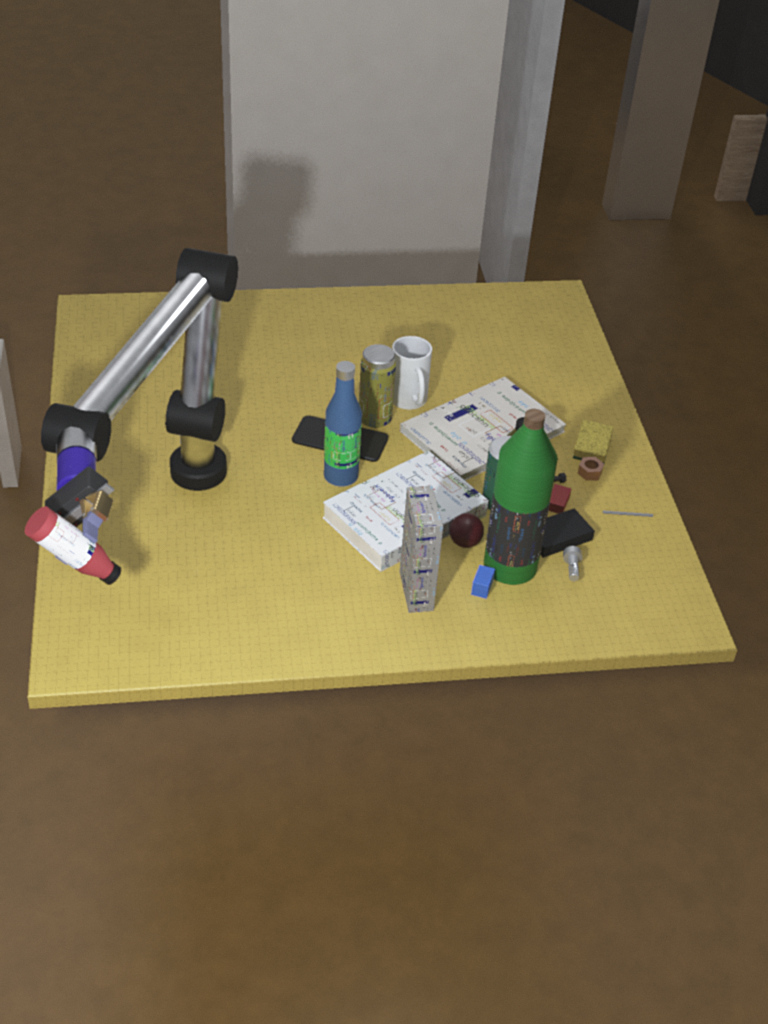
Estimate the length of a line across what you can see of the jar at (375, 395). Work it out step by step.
Real span ≈ 15.1 cm
Edge pixels: (374, 427), (379, 344)
Apparent span = √((379 − 374)² + (427 − 344)²) = 83 px
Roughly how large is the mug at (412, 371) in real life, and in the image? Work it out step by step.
Real span ≈ 13.0 cm
Edge pixels: (412, 336), (412, 408)
Apparent span = 408 − 336 = 72 px
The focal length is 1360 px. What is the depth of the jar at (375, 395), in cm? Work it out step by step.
Distance from the camera = focal length × real span ÷ apparent span = 1360 × 15.1 ÷ 83 = 247.4 cm
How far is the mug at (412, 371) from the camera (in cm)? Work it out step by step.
Distance from the camera = focal length × real span ÷ apparent span = 1360 × 13.0 ÷ 72 = 245.6 cm
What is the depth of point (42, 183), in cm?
463.5
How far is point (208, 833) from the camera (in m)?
2.785
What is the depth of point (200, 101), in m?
5.135
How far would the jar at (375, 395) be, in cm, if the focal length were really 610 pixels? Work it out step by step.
Distance from the camera = focal length × real span ÷ apparent span = 610 × 15.1 ÷ 83 = 111.0 cm
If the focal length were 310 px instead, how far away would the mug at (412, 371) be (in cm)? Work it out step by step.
Distance from the camera = focal length × real span ÷ apparent span = 310 × 13.0 ÷ 72 = 56.0 cm
